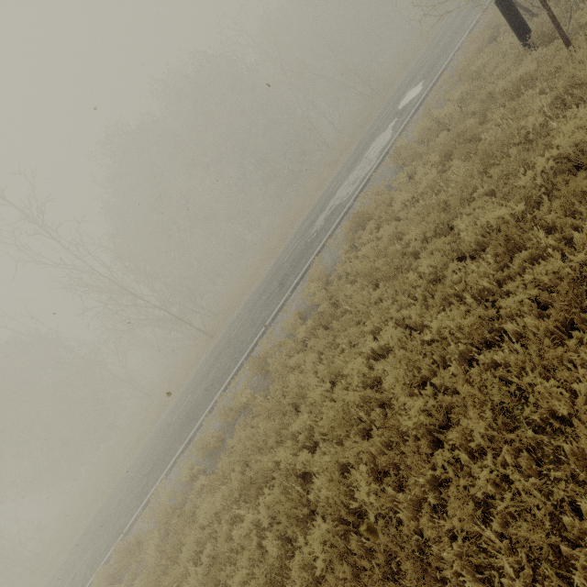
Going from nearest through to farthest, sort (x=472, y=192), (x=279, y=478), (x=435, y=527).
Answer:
(x=435, y=527), (x=279, y=478), (x=472, y=192)

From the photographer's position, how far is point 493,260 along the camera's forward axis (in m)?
4.75

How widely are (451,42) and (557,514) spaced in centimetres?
2095

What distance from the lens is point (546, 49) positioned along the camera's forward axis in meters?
7.20

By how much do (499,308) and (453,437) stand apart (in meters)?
2.20

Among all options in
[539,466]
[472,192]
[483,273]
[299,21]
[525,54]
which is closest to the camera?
[539,466]

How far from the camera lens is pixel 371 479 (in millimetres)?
3918

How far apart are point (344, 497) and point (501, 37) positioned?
15051 mm

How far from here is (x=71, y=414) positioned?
85.8 feet

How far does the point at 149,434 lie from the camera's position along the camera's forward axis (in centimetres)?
1891

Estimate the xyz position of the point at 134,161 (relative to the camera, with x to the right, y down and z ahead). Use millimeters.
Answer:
(-14851, -12283, 27391)

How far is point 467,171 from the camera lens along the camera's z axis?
6.41 metres

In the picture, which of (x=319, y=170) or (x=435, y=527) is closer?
(x=435, y=527)

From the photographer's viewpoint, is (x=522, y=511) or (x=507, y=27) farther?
(x=507, y=27)

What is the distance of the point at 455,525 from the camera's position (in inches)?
117

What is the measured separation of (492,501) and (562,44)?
361 inches

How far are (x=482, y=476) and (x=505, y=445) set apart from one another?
0.53m

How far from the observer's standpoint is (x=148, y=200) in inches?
1184

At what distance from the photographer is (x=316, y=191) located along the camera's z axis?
23.1m
